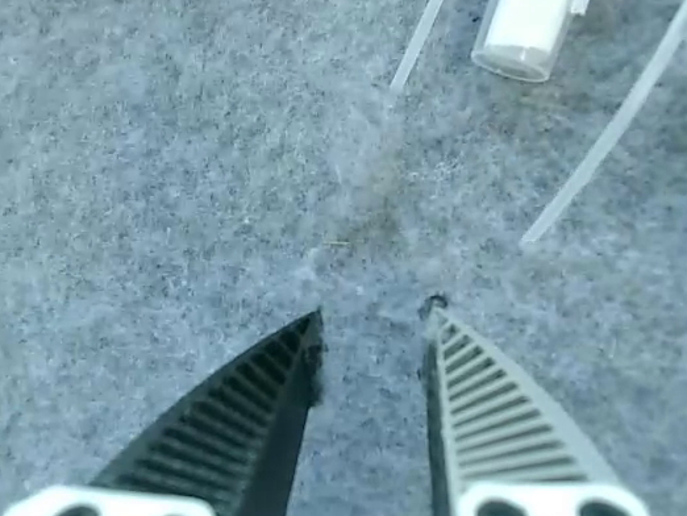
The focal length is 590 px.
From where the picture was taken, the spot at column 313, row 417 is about 14.9 centimeters away.
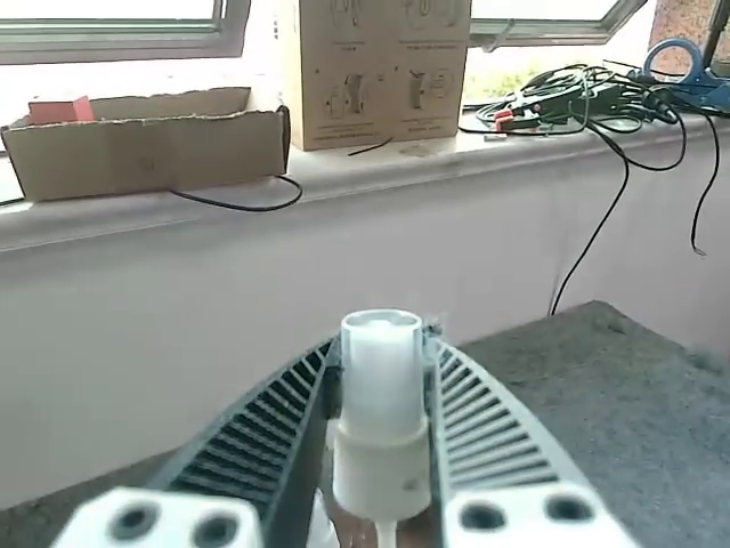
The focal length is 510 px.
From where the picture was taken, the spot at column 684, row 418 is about 55.3 centimeters away.
